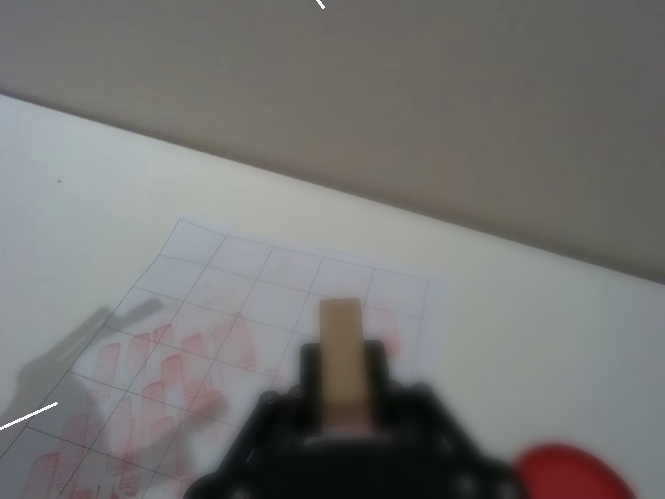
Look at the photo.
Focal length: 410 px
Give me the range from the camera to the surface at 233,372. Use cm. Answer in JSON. {"estimate_cm": 25.0}
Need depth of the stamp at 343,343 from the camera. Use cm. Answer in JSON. {"estimate_cm": 16.9}
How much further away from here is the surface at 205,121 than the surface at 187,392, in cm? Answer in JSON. {"estimate_cm": 11.7}
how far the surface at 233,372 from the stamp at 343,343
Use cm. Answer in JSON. {"estimate_cm": 11.0}
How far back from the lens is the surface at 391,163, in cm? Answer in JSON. {"estimate_cm": 31.5}
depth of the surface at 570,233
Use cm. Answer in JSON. {"estimate_cm": 29.6}
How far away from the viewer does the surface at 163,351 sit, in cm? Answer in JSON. {"estimate_cm": 25.8}
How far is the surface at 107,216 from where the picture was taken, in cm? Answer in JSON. {"estimate_cm": 32.8}
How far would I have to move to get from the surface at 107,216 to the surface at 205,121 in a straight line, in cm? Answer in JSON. {"estimate_cm": 11.3}
